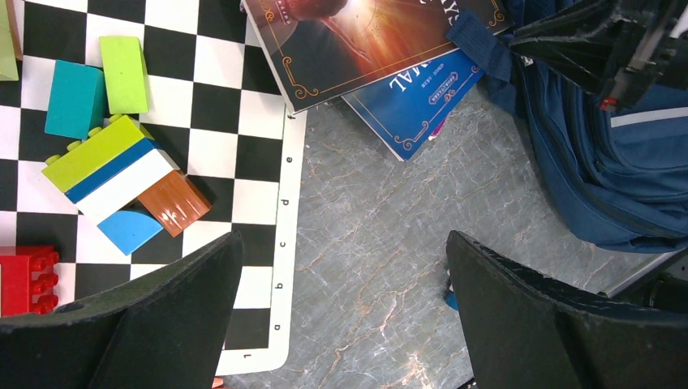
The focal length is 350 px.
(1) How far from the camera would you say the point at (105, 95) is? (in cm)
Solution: 25.3 centimeters
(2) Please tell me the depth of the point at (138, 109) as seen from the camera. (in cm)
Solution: 25.4 centimeters
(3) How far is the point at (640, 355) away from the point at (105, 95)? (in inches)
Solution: 12.4 inches
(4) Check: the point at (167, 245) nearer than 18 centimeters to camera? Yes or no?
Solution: no
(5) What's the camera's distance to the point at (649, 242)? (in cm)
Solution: 36.7 centimeters
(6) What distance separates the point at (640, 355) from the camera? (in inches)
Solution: 2.1 inches
